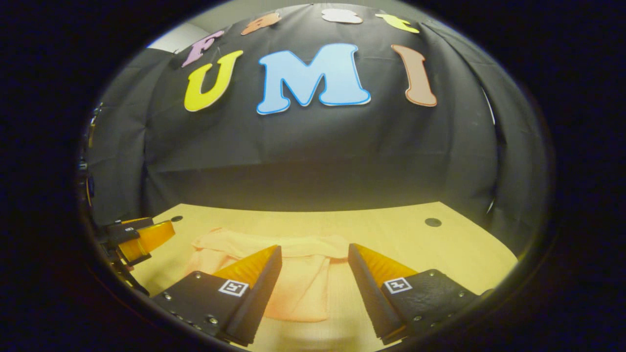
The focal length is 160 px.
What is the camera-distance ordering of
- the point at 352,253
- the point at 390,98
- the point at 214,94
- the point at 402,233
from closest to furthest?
the point at 352,253 → the point at 402,233 → the point at 390,98 → the point at 214,94

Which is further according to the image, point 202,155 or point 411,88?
point 202,155

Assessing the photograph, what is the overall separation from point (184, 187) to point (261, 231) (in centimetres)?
51.6

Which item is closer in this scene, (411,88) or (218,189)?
(411,88)

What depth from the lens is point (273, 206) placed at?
0.54 metres

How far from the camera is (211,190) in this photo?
1.807 feet

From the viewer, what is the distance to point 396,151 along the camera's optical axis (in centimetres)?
45.0

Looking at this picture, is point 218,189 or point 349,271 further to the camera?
point 218,189

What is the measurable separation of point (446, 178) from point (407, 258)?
0.43 meters

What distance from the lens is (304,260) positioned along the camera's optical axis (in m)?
0.26

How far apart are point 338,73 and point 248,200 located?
0.60m

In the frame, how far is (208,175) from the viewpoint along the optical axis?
1.742 ft

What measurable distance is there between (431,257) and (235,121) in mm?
727

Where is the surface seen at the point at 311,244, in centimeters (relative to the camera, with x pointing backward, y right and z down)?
(-32.3, -0.3, 16.5)

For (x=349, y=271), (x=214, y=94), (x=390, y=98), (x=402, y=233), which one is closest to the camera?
(x=349, y=271)

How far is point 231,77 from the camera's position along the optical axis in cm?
42.1

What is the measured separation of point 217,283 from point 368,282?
3.76 inches

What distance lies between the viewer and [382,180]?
48.4cm

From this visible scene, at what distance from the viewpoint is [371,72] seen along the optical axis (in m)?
0.37

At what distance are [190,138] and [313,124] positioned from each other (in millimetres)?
533

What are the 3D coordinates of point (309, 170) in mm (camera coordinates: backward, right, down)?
(-494, -12, -35)

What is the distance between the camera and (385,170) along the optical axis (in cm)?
47.3

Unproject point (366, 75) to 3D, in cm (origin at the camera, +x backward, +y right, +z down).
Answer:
(-37.7, 17.5, -39.0)
